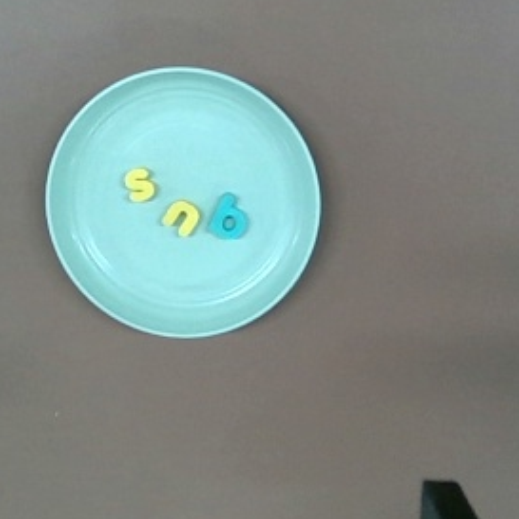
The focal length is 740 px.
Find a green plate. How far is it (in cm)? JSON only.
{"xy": [94, 269], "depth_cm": 55.8}
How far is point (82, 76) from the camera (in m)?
0.542
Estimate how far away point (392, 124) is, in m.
0.547
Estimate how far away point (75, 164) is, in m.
0.540
